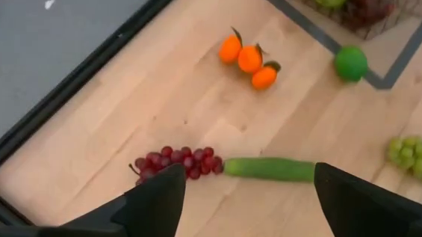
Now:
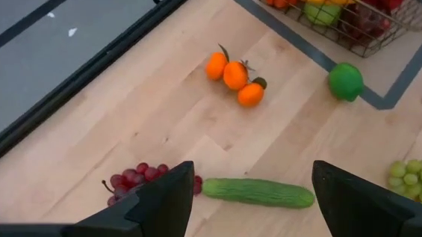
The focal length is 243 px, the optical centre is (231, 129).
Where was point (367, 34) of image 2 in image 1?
[371, 18]
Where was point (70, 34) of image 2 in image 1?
[47, 8]
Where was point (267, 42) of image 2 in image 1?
[276, 24]
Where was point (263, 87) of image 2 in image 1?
[276, 71]
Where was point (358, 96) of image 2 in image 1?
[362, 77]
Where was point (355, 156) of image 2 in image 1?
[358, 133]
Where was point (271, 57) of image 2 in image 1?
[280, 39]
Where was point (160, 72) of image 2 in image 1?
[174, 55]
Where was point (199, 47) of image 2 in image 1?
[210, 29]
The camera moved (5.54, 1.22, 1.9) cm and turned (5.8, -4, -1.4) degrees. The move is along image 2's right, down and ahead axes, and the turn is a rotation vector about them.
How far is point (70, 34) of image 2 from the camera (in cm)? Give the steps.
Match in image 1: (47, 8)
Lens distortion: small
Without the rotation = (47, 8) rotated by (-5.8, 4, 1.4) degrees = (82, 38)
Parallax in x = 82 - 70 = 12 px
Pixels from centre = 82 - 231 = -149 px
Depth = (focal length · move right - pixels from centre · move ahead) / parallax = (243 · 5.54 - (-149) · 1.9) / 12 = (1346.22 - (-283.1)) / 12 = 1629.32 / 12 = 135.8 cm
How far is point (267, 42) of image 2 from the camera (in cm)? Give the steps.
Match in image 1: (276, 24)
Lens distortion: small
Without the rotation = (276, 24) rotated by (-5.8, 4, 1.4) degrees = (294, 52)
Parallax in x = 294 - 267 = 27 px
Pixels from centre = 294 - 231 = 63 px
Depth = (focal length · move right - pixels from centre · move ahead) / parallax = (243 · 5.54 - 63 · 1.9) / 27 = (1346.22 - 119.7) / 27 = 1226.52 / 27 = 45.4 cm
